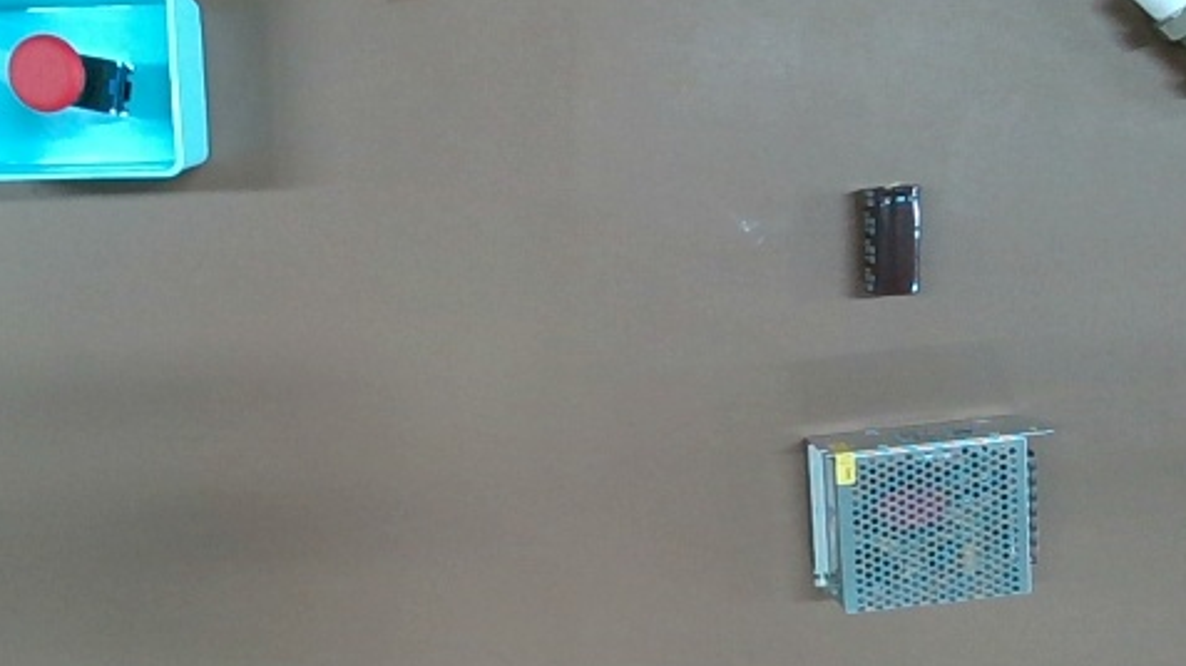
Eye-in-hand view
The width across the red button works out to 4 centimeters.
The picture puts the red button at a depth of 48 centimeters.
